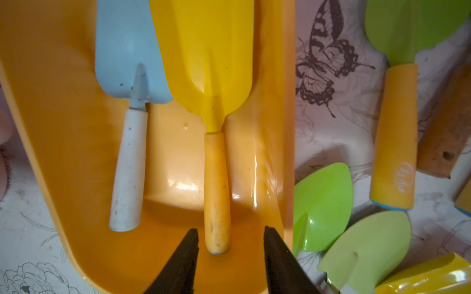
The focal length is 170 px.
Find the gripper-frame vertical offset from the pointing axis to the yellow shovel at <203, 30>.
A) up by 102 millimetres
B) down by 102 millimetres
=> A)
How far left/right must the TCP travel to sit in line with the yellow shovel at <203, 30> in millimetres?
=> Left by 20 millimetres
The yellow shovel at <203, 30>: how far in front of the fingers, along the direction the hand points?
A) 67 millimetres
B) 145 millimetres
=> A)
